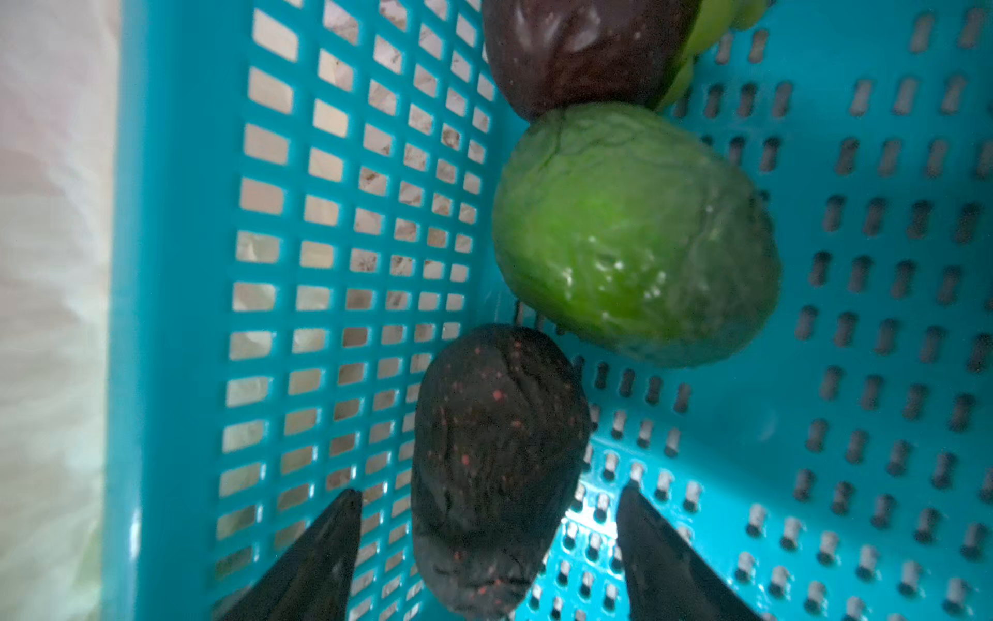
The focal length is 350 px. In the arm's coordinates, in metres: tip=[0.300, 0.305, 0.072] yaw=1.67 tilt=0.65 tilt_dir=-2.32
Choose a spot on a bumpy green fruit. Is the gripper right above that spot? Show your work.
Bumpy green fruit: at (636, 247)
Where the gripper would land: (485, 505)
Offset right in the image ≈ 0.039 m
Offset up in the image ≈ 0.062 m
Image right, in the arm's axes = (cos(yaw), sin(yaw)) = (cos(1.67), sin(1.67)) = (-0.099, 0.995)
Image up, in the arm's axes = (-sin(yaw), cos(yaw)) = (-0.995, -0.099)
Move = offset right * image right + offset up * image up = 0.039 * (-0.099, 0.995) + 0.062 * (-0.995, -0.099) = (-0.066, 0.033) m
Goal = tip + move = (0.300, 0.305) + (-0.066, 0.033) = (0.234, 0.338) m
Distance to move = sqrt((-0.066)^2 + 0.033^2) = 0.074 m
Lined up (within 0.02 m)? 0.074 >= 0.02, so no
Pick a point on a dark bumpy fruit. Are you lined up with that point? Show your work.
Dark bumpy fruit: at (501, 430)
Where the gripper would land: (485, 505)
Offset right in the image ≈ 0.006 m
Offset up in the image ≈ 0.021 m
Image right, in the arm's axes = (cos(yaw), sin(yaw)) = (cos(1.67), sin(1.67)) = (-0.099, 0.995)
Image up, in the arm's axes = (-sin(yaw), cos(yaw)) = (-0.995, -0.099)
Move = offset right * image right + offset up * image up = 0.006 * (-0.099, 0.995) + 0.021 * (-0.995, -0.099) = (-0.021, 0.004) m
Goal = tip + move = (0.300, 0.305) + (-0.021, 0.004) = (0.279, 0.309) m
Distance to move = sqrt((-0.021)^2 + 0.004^2) = 0.021 m
Lined up (within 0.02 m)? 0.021 >= 0.02, so no
